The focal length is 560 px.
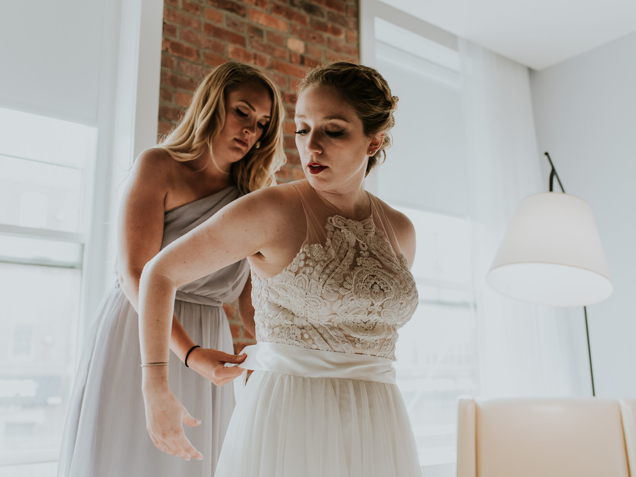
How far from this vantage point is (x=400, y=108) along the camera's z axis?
3937mm

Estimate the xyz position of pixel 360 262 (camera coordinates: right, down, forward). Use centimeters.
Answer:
(9, 5, 122)

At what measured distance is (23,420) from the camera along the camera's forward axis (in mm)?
2298

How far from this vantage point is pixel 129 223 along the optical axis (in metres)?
1.47

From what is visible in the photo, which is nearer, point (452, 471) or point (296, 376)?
point (296, 376)

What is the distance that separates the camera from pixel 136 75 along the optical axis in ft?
8.30

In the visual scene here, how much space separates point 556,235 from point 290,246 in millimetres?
1724

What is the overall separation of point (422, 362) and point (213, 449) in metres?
2.25

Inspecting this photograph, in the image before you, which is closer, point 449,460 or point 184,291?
point 184,291

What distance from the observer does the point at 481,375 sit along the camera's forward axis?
3.71 m

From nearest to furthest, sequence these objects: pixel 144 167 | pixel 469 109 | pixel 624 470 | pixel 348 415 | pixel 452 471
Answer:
pixel 348 415, pixel 144 167, pixel 624 470, pixel 452 471, pixel 469 109

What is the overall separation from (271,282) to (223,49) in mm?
2045

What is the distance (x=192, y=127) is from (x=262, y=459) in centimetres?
100

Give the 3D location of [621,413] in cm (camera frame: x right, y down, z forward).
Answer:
(115, 66, 213)

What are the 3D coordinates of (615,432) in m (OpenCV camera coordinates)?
(1.12, 0.73, 2.12)

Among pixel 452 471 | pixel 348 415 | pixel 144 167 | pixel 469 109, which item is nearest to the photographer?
pixel 348 415

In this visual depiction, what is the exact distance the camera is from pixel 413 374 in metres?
3.54

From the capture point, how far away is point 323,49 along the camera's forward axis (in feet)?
10.9

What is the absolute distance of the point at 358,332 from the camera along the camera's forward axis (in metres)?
1.20

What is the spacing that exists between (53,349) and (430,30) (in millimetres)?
3221

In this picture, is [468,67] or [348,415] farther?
[468,67]

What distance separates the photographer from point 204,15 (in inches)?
112

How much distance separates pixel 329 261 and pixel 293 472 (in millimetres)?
421
